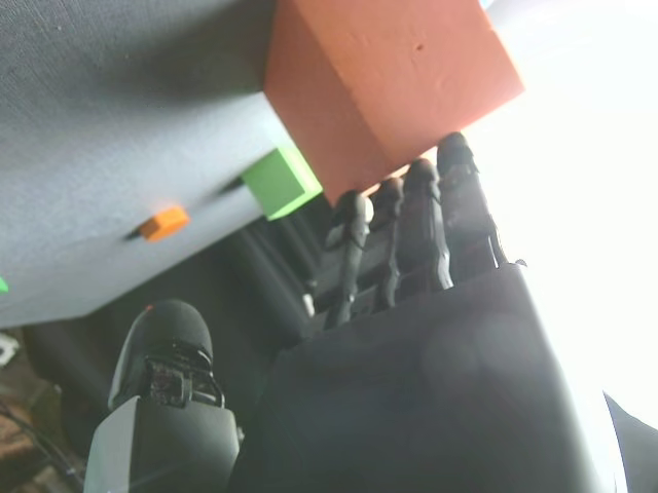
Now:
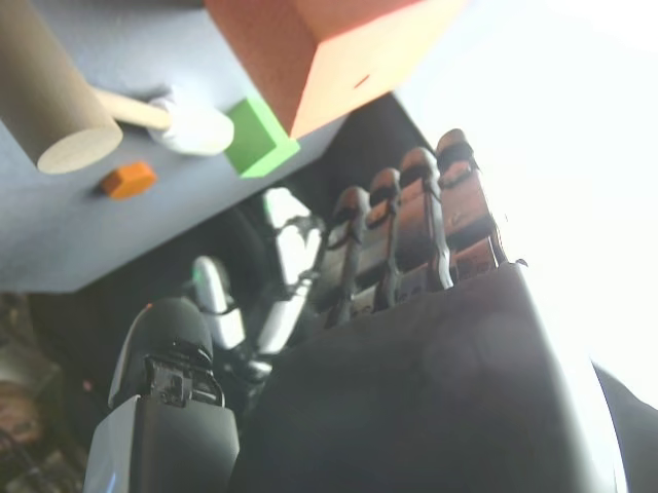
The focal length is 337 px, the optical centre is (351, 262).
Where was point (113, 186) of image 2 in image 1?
[151, 231]
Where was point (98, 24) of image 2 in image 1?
[176, 116]
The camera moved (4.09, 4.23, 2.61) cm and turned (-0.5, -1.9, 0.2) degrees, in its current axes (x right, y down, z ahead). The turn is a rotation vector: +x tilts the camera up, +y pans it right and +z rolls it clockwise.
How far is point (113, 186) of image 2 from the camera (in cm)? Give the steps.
Match in image 1: (151, 231)
Lens distortion: small
Corrected for the turn = (151, 231) rotated by (0.5, 1.9, -0.2) degrees = (166, 229)
Disparity in x = 166 − 113 = 53 px
Pixels from centre = 166 − 351 = -185 px
Depth = (focal length × move right − pixels from centre × move ahead) / disparity = (337 × 4.09 − (-185) × 2.61) / 53 = (1378.33 − (-482.85)) / 53 = 1861.18 / 53 = 35.1 cm
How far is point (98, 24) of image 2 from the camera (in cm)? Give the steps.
Match in image 1: (176, 116)
Lens distortion: too large to triangulate
Estimated depth ≈ 18.4 cm
